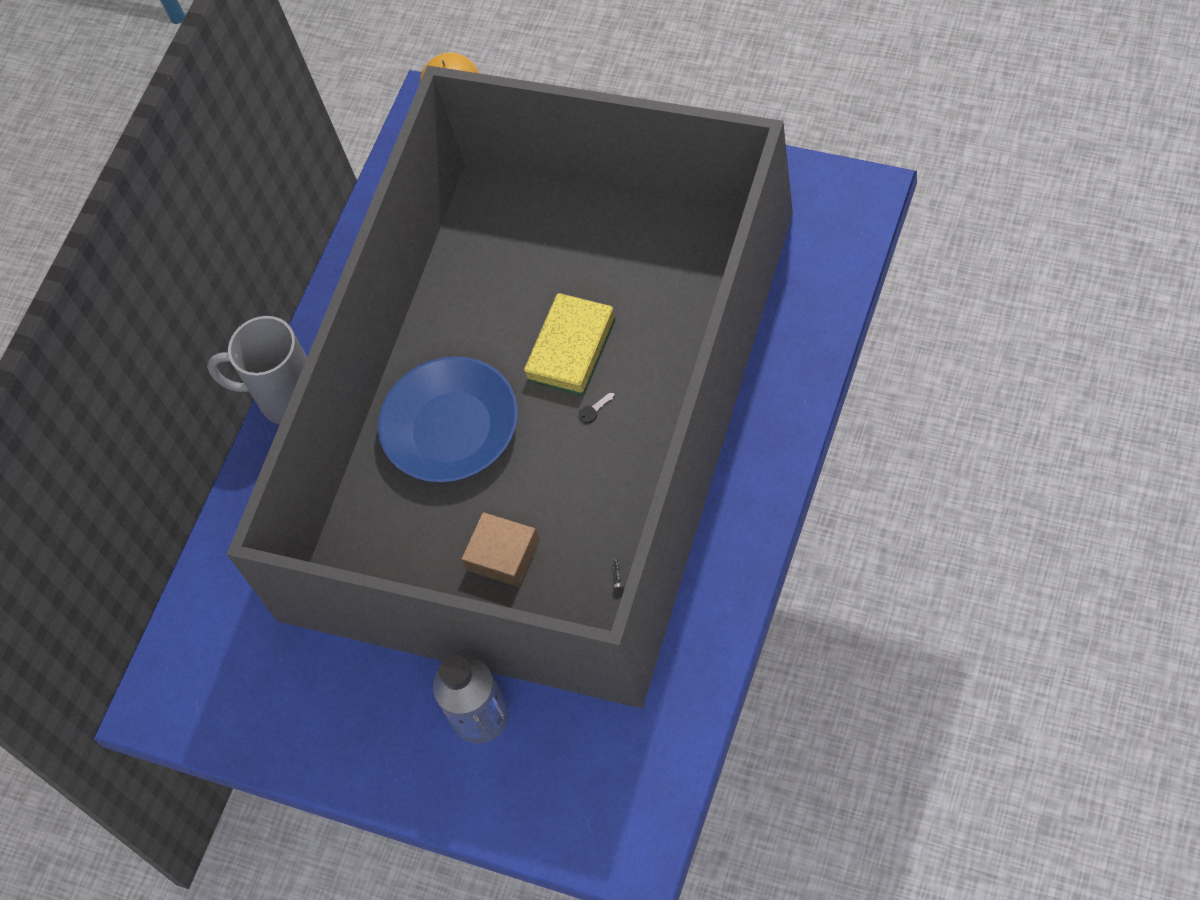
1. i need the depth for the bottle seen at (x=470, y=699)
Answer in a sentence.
From where the picture was taken, the bottle seen at (x=470, y=699) is about 1.87 metres away.
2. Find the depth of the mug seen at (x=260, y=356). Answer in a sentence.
The mug seen at (x=260, y=356) lies at roughly 2.14 metres from the camera.
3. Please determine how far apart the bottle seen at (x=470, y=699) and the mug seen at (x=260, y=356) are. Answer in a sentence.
The mug seen at (x=260, y=356) lies at a distance from the bottle seen at (x=470, y=699) of about 0.50 metres.
